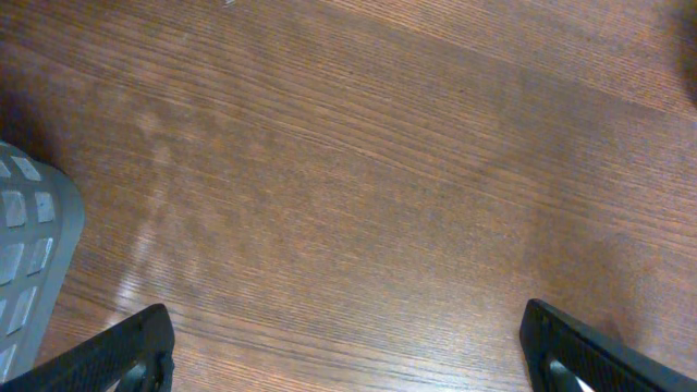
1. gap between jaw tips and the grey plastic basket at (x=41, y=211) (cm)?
20.8
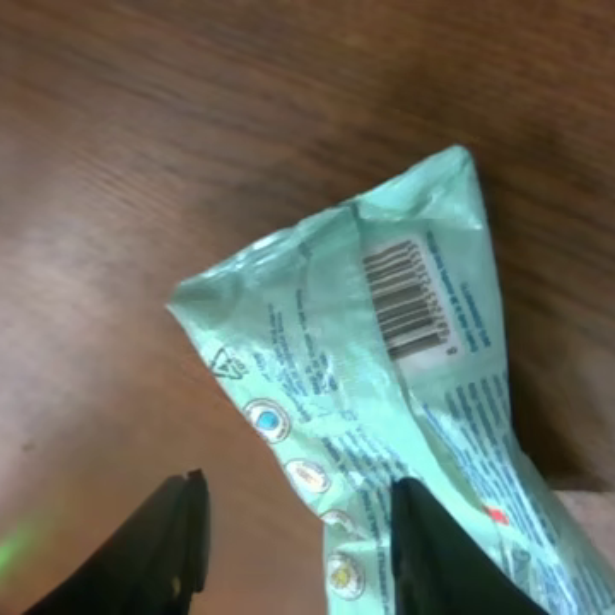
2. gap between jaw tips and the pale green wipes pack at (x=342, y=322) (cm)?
3.8
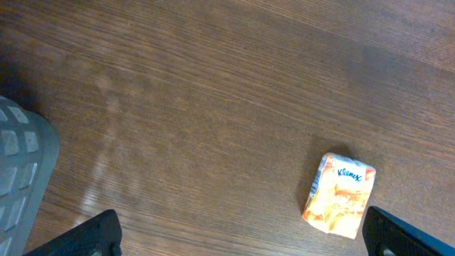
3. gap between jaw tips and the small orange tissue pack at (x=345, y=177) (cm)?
18.3
